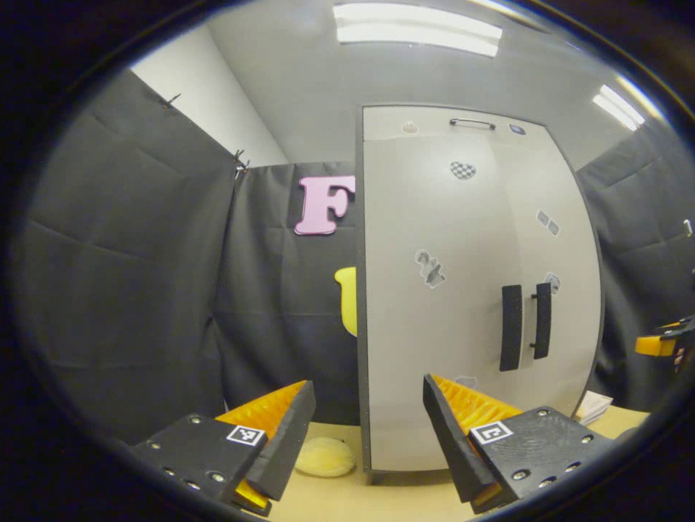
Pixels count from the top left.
Query: Let me check the distance from the point at [223, 391] to the point at [255, 122]. I need it in cm. Format: JSON
Result: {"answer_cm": 259.3}
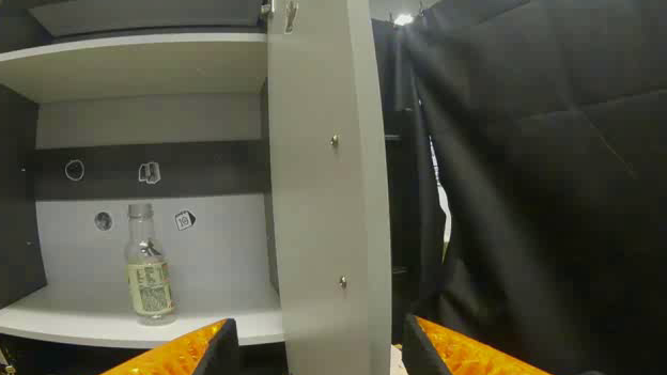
Query: Let me check the distance from the point at [562, 205] to the point at [523, 356]. I need it in cm. Format: JSON
Result: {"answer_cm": 48.4}
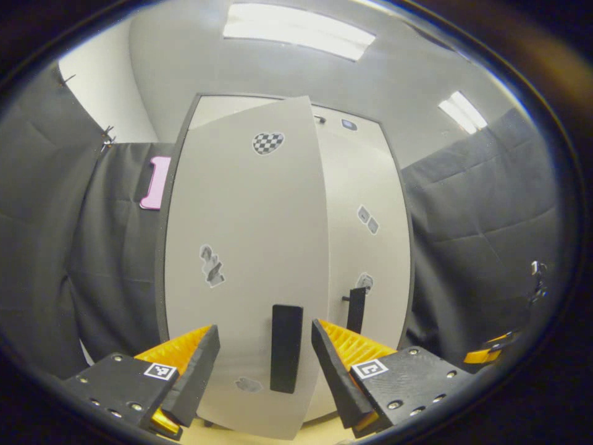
Query: Let me check the distance from the point at [170, 125] to the point at [133, 128]. I need it in cm. Format: JSON
Result: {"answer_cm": 69.5}
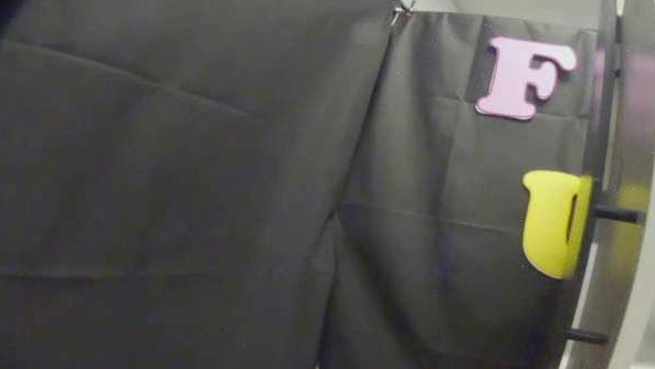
Query: Let me check the distance from the point at [381, 72] to the point at [524, 215]. I need it in cm. Format: JSON
Result: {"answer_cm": 72.0}
